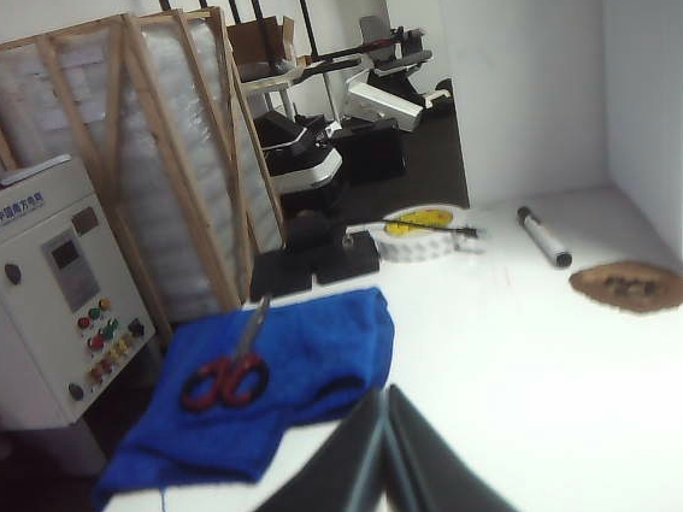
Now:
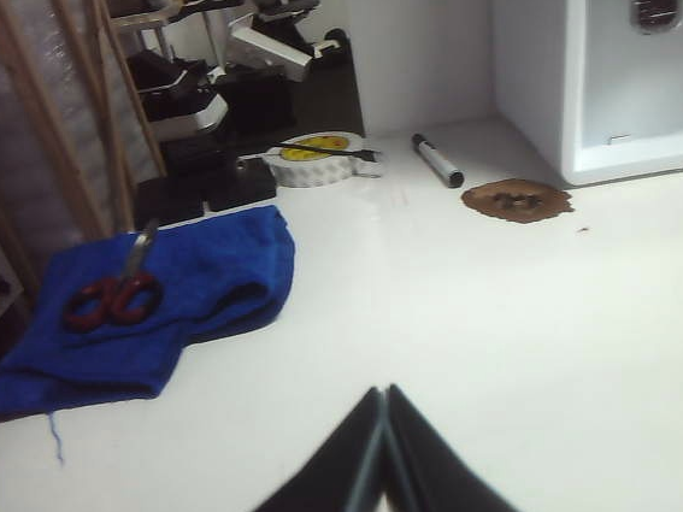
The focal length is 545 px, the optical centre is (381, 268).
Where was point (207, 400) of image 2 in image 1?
hidden
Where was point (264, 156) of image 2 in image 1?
[370, 229]
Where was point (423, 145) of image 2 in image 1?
[529, 220]
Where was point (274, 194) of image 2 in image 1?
[377, 269]
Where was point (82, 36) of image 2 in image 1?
[217, 104]
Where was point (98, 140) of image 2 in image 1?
[226, 196]
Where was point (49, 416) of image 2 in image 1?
[162, 495]
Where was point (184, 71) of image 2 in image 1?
[305, 128]
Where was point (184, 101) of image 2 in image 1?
[303, 156]
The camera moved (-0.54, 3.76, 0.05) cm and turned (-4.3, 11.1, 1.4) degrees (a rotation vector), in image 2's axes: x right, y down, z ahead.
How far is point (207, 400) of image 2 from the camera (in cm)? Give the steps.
Same point in image 1: hidden, so can't triangulate
Depth ≈ 34.3 cm
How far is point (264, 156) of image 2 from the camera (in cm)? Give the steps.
Same point in image 1: (370, 229)
Lens distortion: small
With the camera's turn undone = (370, 229) rotated by (4.3, -11.1, -1.4) degrees = (261, 188)
Disparity in y = 188 − 156 = 32 px
Pixels from centre = 188 − 268 = -80 px
Depth = (focal length × move down − pixels from centre × move ahead) / disparity = (545 × 3.76 − (-80) × 0.05) / 32 = (2049.2 − (-4)) / 32 = 2053.2 / 32 = 64.2 cm
